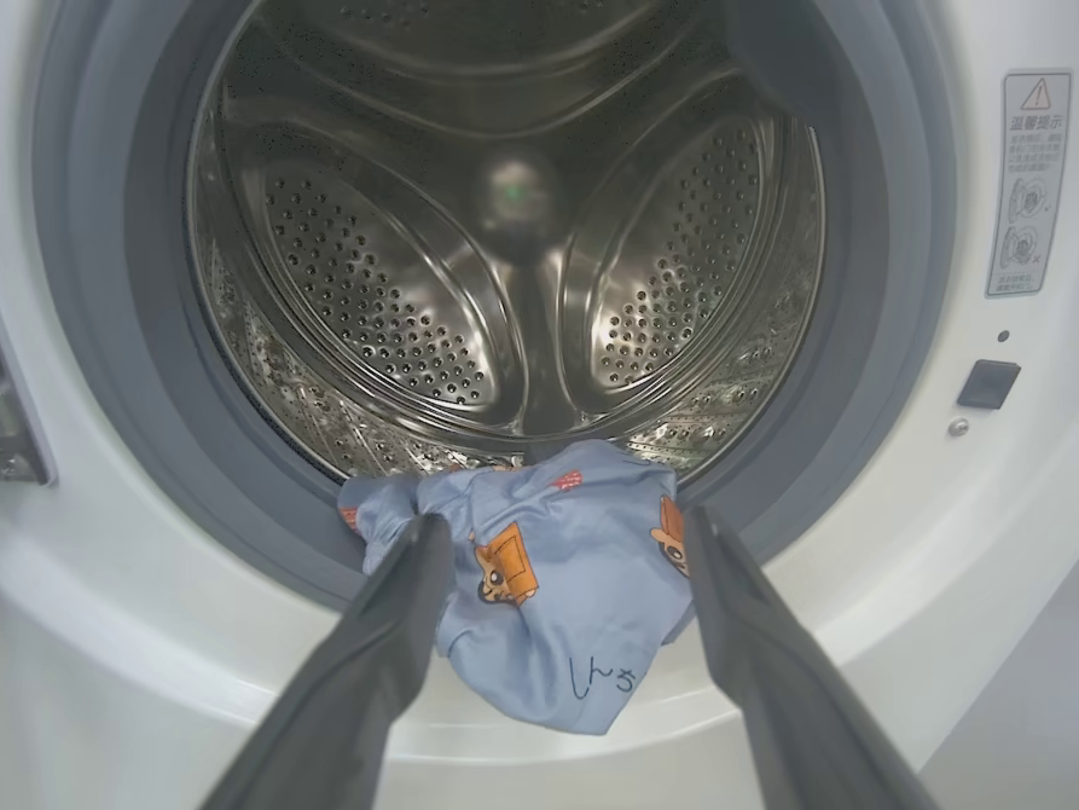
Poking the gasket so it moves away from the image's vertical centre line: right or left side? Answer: left
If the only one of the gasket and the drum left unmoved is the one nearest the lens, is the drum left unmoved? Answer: no
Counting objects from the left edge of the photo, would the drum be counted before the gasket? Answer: yes
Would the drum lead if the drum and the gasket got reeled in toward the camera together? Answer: no
